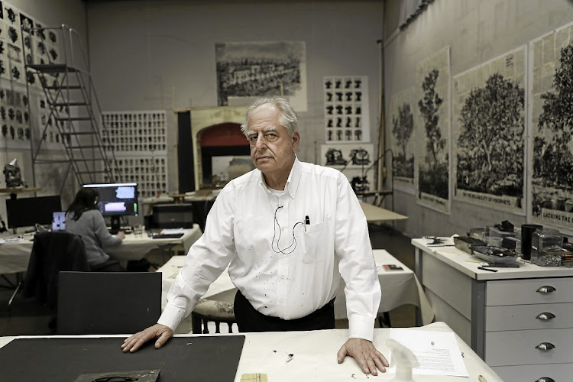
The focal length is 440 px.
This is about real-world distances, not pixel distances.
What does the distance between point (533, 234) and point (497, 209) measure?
1.87 meters

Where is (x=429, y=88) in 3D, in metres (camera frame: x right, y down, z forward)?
(2.03, -1.46, 6.19)

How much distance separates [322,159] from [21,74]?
216 inches

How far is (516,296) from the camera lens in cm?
243

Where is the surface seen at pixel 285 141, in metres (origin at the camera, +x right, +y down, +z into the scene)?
(0.00, -0.19, 1.72)

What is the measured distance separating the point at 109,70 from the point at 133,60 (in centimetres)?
53

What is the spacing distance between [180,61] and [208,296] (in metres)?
7.19

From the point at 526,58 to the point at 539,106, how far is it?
0.50 meters

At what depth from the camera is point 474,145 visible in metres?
4.83

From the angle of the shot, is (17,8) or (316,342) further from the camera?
(17,8)

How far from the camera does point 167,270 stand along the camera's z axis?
10.4 ft

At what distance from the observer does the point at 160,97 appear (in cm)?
897

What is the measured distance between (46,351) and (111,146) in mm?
8023

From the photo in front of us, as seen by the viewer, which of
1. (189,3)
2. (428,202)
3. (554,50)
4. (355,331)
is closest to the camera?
(355,331)

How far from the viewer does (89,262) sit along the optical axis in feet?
13.5

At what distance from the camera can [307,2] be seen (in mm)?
8891

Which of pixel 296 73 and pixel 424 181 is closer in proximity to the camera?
pixel 424 181

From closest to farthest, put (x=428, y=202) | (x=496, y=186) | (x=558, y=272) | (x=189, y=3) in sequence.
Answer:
(x=558, y=272) < (x=496, y=186) < (x=428, y=202) < (x=189, y=3)

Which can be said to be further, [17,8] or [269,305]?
[17,8]

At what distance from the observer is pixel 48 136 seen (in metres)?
7.20

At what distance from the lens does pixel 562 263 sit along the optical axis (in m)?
2.49

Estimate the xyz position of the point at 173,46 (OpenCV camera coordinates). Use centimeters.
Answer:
(-231, -295, 891)

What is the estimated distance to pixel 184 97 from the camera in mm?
9000
